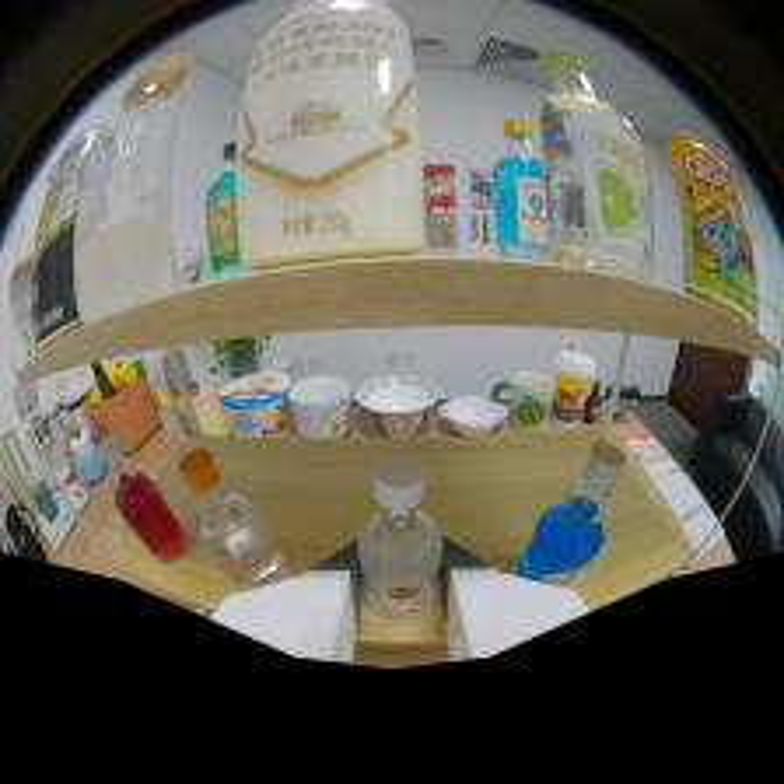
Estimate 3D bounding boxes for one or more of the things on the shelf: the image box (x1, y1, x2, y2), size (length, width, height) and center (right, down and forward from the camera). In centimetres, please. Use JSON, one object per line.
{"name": "blue liquid bottle", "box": [514, 441, 626, 584], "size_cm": [3.6, 2.6, 9.9], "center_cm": [8.6, 7.3, 11.8]}
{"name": "clear bottle with orange cap", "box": [178, 448, 287, 588], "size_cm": [3.7, 2.4, 9.8], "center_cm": [-7.9, 7.7, 12.9]}

